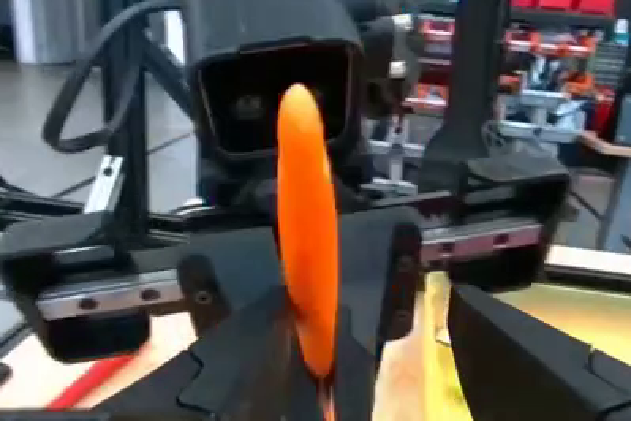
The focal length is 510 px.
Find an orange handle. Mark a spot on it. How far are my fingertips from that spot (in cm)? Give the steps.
Where the fingertips would meet: at (368, 305), depth ~ 10.9 cm
Orange handle: at (307, 209), depth ~ 9.2 cm
Ahead = object depth - fingertip depth = 9.2 - 10.9 = -1.7 cm
Right of the fingertips ~ -1.2 cm
Down from the fingertips ~ -2.0 cm
Total distance = sqrt(ahead**2 + right**2 + down**2) = sqrt((-1.7)**2 + (-1.2)**2 + (-2.0)**2) = 2.9 cm
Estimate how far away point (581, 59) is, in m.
1.904
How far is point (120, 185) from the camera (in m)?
0.533
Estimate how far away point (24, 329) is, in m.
0.419
